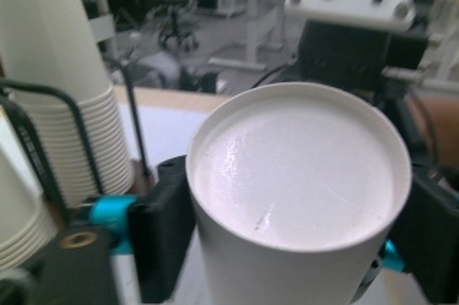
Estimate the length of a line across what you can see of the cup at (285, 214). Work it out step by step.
Physical size ~ 5.0 cm
Edges: (196, 214), (397, 214)
Apparent size = 397 - 196 = 201 px
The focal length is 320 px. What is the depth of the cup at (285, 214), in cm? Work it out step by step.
Distance = focal length * physical size / apparent size = 320 * 5.0 / 201 = 8.0 cm
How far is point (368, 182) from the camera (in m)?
0.084
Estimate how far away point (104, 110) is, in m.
0.259
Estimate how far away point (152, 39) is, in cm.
320.1
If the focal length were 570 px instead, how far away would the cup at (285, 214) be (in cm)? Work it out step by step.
Distance = focal length * physical size / apparent size = 570 * 5.0 / 201 = 14.2 cm
